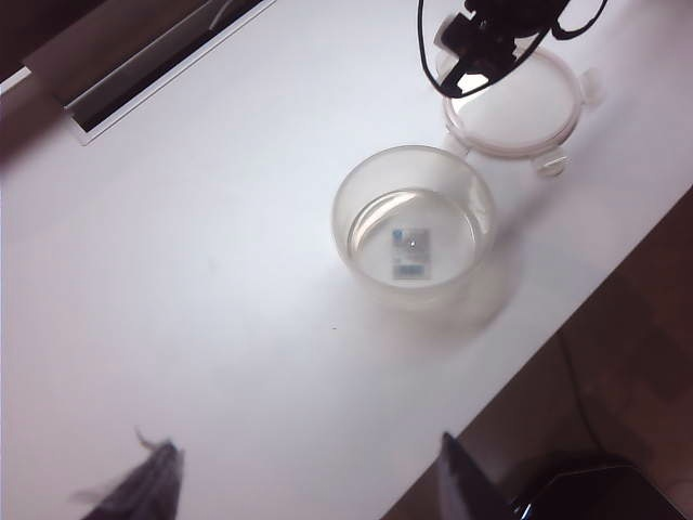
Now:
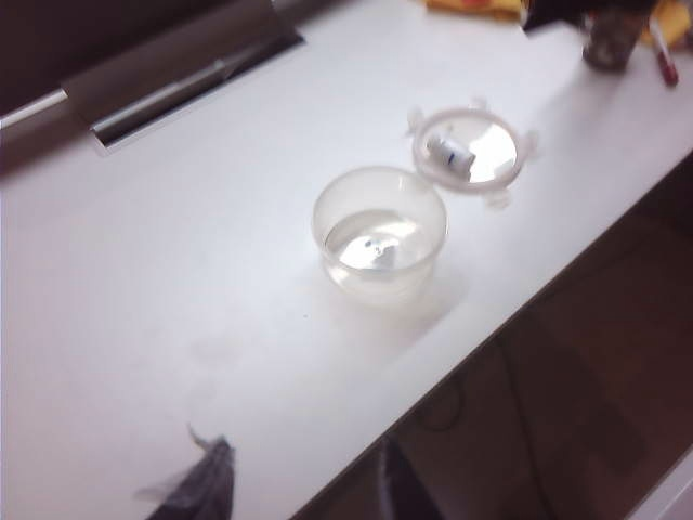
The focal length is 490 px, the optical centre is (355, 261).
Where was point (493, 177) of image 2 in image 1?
[543, 136]
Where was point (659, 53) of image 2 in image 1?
out of view
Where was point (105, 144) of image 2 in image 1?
[85, 128]
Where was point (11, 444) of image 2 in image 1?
[37, 493]
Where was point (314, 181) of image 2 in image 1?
[329, 157]
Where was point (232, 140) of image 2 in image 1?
[229, 110]
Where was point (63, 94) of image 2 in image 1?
[26, 70]
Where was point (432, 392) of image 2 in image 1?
[483, 411]
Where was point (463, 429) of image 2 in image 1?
hidden
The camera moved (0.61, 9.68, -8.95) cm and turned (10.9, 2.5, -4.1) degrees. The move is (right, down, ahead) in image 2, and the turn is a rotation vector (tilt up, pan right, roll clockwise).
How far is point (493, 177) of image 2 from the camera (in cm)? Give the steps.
Match in image 1: (543, 136)
Lens distortion: small
With the camera's turn undone = (543, 136) rotated by (-10.9, -2.5, 4.1) degrees = (519, 245)
Disparity in y = 245 - 177 = 68 px
Pixels from centre = 245 - 261 = -16 px
Depth = (focal length * move down - pixels from centre * move ahead) / disparity = (490 * 9.68 - (-16) * (-8.95)) / 68 = (4743.2 - 143.2) / 68 = 4600 / 68 = 67.6 cm
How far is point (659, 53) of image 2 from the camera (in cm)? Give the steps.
Match in image 1: out of view, so can't triangulate
Estimated depth: about 79.6 cm
